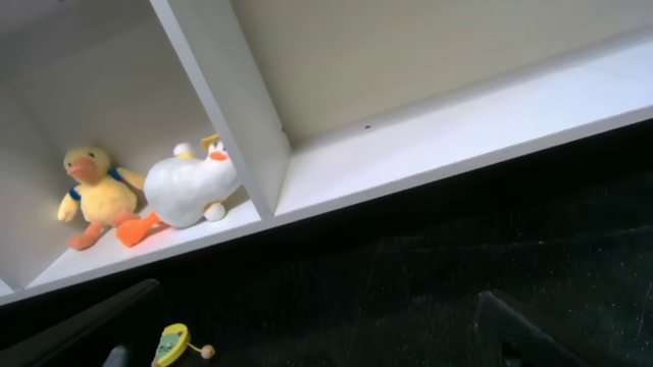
(1) Would moving the gripper 60cm in its pointing direction leave it still before the yellow duck at (105, 198)? (yes/no)
Solution: No.
(2) In image terms, is the yellow duck at (105, 198) left of the end effector? (yes/no)
Solution: Yes.
